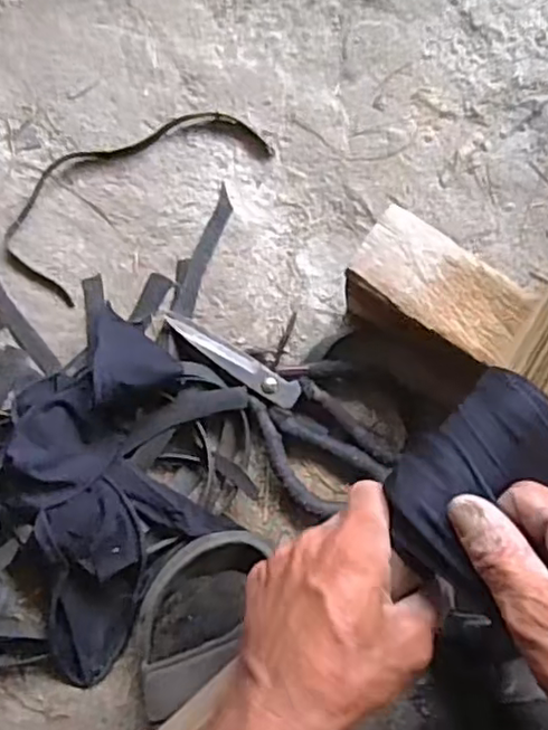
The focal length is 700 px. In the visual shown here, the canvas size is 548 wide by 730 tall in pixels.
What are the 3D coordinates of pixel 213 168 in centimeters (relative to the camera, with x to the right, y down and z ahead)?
(-4.7, -15.0, 54.2)

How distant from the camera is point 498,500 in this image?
341 millimetres

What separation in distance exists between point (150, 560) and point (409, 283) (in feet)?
0.85

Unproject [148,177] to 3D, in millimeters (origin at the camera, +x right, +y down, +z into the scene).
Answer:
(-97, -145, 547)

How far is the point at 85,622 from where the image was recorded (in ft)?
1.59

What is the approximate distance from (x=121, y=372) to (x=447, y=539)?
0.25 m

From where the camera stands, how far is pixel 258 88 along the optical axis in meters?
0.55

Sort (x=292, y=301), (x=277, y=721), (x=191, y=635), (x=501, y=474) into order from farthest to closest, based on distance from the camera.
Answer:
(x=292, y=301)
(x=191, y=635)
(x=501, y=474)
(x=277, y=721)

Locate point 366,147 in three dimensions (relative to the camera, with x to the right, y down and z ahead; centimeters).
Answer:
(6.8, -16.1, 52.9)

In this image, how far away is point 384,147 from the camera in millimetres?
527

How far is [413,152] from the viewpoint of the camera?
0.52 meters

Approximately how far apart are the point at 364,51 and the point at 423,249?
7.83 inches

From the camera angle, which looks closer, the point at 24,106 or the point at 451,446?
the point at 451,446

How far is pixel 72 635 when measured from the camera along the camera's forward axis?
0.49 metres

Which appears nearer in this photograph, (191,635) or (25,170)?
(191,635)

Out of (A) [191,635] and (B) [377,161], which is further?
(B) [377,161]

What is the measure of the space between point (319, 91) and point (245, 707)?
1.417ft

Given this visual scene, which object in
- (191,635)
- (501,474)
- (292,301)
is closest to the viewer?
(501,474)

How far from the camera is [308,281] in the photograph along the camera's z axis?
52.7 centimetres

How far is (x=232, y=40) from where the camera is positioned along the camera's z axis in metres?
0.56

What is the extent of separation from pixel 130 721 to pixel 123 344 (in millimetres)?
268

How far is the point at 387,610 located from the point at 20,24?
0.53 meters

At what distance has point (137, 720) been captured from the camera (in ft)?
1.58
